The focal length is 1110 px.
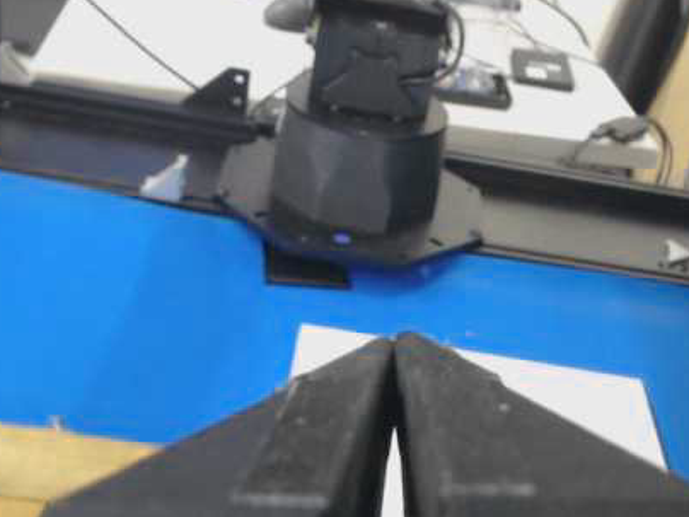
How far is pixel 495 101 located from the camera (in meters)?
1.155

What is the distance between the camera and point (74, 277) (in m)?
0.712

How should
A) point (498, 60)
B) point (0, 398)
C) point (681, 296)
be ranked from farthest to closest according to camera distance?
point (498, 60) > point (681, 296) > point (0, 398)

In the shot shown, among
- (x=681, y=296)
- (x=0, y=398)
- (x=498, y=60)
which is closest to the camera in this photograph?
(x=0, y=398)

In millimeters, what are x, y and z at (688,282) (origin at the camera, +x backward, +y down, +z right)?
(-808, 17, 254)

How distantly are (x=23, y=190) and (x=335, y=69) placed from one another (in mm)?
264

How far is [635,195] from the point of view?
911mm

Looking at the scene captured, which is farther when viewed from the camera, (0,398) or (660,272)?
(660,272)

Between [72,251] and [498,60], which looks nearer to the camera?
[72,251]

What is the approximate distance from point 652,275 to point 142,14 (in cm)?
69.1

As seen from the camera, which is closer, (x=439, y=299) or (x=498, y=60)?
(x=439, y=299)

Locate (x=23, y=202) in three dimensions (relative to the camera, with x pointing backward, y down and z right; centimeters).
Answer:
(-79.2, -3.9, -22.4)

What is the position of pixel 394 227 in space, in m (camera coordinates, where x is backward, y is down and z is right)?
(-0.746, -0.021, 0.034)

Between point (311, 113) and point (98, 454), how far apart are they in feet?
0.932

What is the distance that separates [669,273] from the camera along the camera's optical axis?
812 millimetres

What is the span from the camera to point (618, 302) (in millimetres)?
772

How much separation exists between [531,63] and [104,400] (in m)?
0.832

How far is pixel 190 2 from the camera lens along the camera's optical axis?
1.316 meters

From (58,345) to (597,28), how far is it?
3.378 ft

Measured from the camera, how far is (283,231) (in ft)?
2.424

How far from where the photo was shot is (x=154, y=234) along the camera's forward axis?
773 millimetres

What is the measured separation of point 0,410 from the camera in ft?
1.923

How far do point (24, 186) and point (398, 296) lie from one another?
0.931ft
